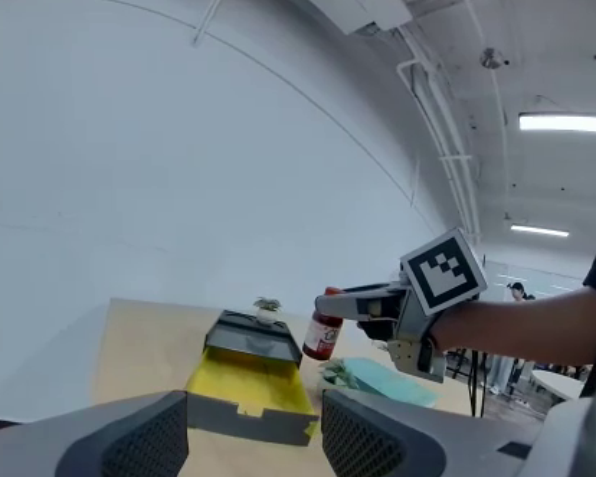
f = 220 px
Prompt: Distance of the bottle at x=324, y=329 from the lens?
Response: 279 mm

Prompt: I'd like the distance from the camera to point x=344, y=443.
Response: 64 mm

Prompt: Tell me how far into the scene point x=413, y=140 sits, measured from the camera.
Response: 2780 mm

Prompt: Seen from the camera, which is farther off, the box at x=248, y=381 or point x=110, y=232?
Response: Point x=110, y=232

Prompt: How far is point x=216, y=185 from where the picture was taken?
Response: 995 mm

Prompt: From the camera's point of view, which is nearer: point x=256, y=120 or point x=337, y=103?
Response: Point x=256, y=120

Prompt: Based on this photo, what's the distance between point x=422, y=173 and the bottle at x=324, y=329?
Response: 3359 mm

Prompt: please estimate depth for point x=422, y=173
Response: 2971 mm

